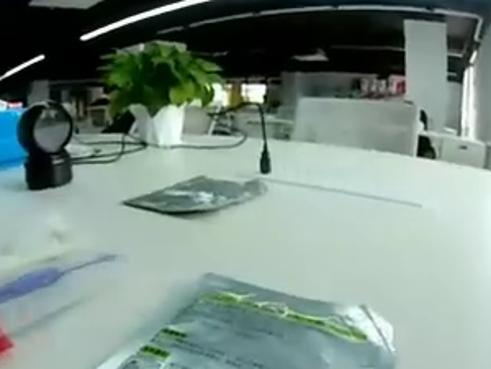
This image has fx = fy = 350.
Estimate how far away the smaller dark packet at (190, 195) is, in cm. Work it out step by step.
Real size ≈ 17.3 cm
Edges: (123, 202), (263, 189)
Apparent size = √((263 - 123)² + (202 - 189)²) = 141 px
Depth = focal length × real size / apparent size = 350 × 17.3 / 141 = 42.9 cm
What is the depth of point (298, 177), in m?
0.522
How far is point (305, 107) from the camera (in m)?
1.148
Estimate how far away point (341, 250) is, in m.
0.267
